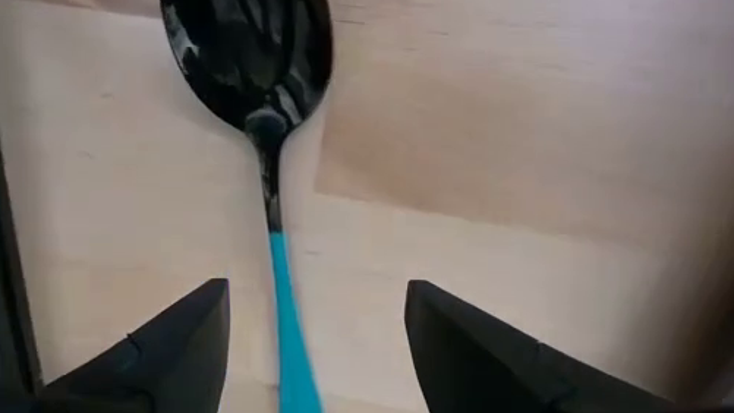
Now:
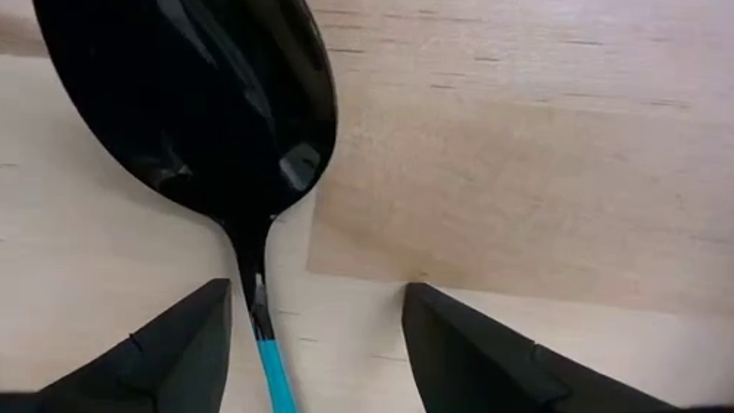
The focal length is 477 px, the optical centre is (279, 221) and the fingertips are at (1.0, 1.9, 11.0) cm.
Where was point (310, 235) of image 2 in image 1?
[318, 162]
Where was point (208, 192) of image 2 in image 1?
[241, 100]
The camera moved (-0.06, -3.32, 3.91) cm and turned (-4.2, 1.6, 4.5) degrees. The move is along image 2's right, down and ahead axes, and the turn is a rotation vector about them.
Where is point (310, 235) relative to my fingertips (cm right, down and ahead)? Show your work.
In image 1: (318, 162)
Lens distortion: small
Corrected for the turn = (318, 162) rotated by (4.2, -1.6, -4.5) degrees = (299, 124)
Shift in y = 124 - 235 = -111 px
Pixels from centre = 124 - 221 = -97 px
Depth = (focal length × move down - pixels from centre × move ahead) / shift = (477 × (-3.32) - (-97) × 3.91) / (-111) = (-1583.64 - (-379.27)) / (-111) = -1204.37 / (-111) = 10.9 cm
Right of the camera = (x - centre x) × depth / focal length = (310 - 279) × 10.9 / 477 = 0.7 cm
Down from the camera = (y - centre y) × depth / focal length = (235 - 221) × 10.9 / 477 = 0.3 cm
From the fingertips = (right, down, depth) - fingertips = (0.7, 0.3, 10.9) - (1.0, 1.9, 11.0) = (-0.3, -1.6, -0.1) cm
Between the fingers? maybe
